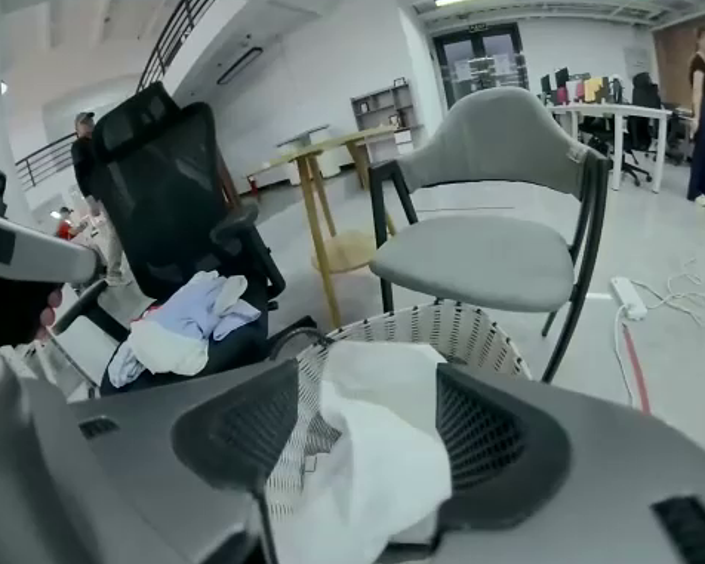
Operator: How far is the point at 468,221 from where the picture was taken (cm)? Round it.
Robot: 54 centimeters
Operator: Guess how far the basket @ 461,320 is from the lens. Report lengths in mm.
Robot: 378 millimeters
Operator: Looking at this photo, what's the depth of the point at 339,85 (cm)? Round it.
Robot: 241 centimeters
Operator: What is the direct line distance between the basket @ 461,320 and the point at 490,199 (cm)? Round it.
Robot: 174 centimeters
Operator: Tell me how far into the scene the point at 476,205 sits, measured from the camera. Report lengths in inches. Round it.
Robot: 62 inches
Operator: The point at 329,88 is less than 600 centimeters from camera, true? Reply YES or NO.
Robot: YES
